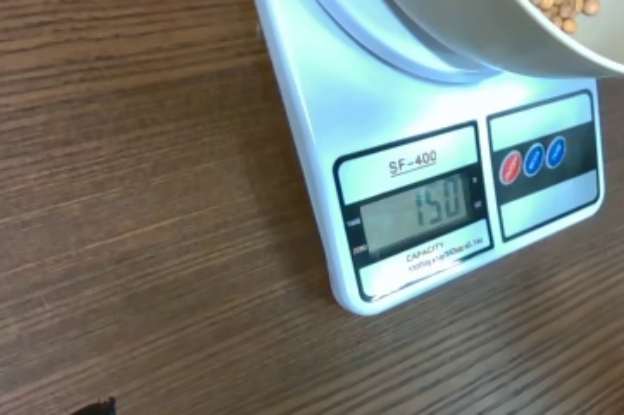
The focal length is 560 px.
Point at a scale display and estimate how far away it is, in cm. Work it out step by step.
Position in the image: (426, 207)
Edge pixels: (409, 190), (425, 235)
Apparent size = √((425 − 409)² + (235 − 190)²) = 48 px
Actual size ≈ 1.9 cm
Depth = focal length × actual size / apparent size = 560 × 1.9 / 48 = 22.2 cm
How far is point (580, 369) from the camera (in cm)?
29.5
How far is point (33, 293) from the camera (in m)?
0.167
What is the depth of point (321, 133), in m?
0.188
